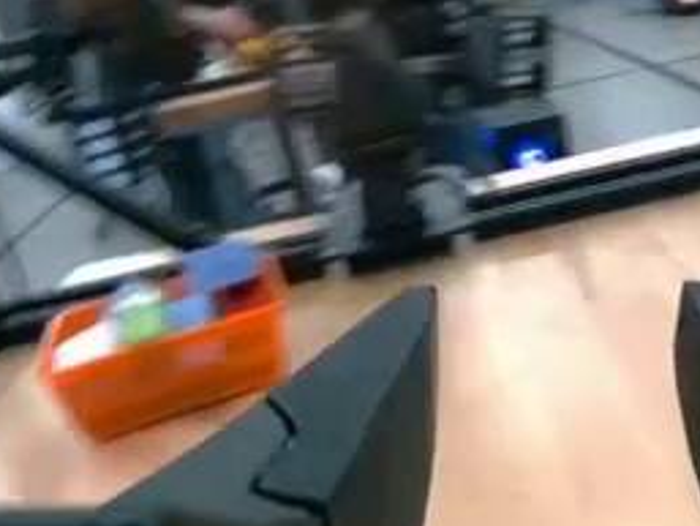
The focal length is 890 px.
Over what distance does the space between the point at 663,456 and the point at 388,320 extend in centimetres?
36.3

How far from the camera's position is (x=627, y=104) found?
427.4 centimetres

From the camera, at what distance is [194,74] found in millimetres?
2214

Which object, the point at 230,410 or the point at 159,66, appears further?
the point at 159,66

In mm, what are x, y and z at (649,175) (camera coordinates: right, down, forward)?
(265, -77, 753)

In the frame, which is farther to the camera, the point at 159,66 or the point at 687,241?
the point at 159,66

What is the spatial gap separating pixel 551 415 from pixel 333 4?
1.014 feet

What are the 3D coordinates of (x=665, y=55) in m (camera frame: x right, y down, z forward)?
(1.843, -1.206, 4.893)

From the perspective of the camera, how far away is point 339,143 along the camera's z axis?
0.725m

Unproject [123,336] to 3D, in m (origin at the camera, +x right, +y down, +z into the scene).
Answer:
(-0.134, 0.043, 0.573)

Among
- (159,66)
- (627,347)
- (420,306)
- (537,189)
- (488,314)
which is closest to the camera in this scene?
(420,306)

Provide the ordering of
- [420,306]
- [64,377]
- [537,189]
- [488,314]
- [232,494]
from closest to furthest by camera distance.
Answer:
1. [232,494]
2. [420,306]
3. [64,377]
4. [488,314]
5. [537,189]

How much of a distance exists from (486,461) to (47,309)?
19.20 inches

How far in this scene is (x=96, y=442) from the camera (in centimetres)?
59.2

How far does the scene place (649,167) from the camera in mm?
777

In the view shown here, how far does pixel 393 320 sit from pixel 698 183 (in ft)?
2.302

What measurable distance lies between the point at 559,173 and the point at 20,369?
1.599 ft

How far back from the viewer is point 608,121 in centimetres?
409.3

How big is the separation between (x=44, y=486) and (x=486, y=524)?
278mm

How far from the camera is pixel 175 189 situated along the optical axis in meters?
2.131

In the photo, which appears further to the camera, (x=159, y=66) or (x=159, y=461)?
(x=159, y=66)

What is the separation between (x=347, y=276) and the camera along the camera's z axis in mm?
747

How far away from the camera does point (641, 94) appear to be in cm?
436.7
